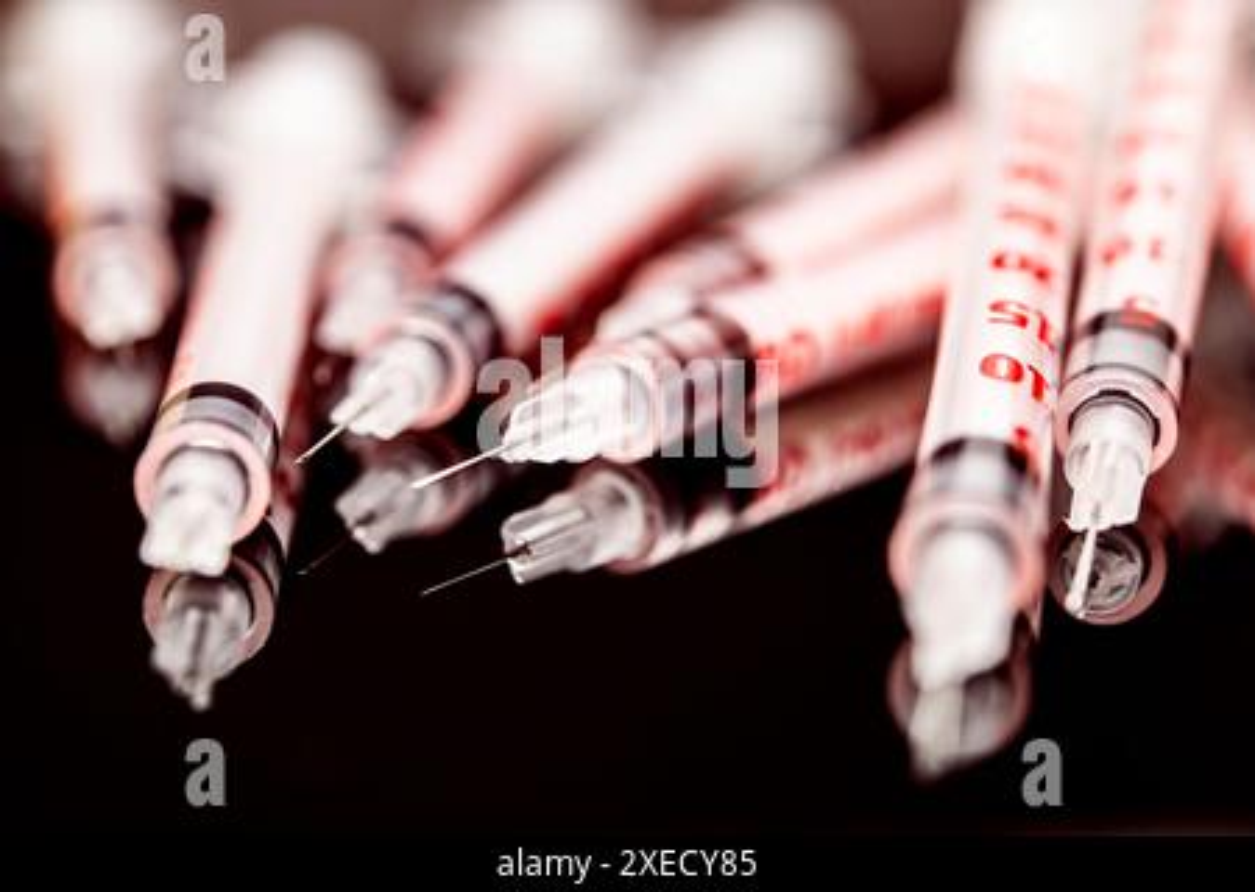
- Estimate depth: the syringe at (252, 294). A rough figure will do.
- 194 millimeters
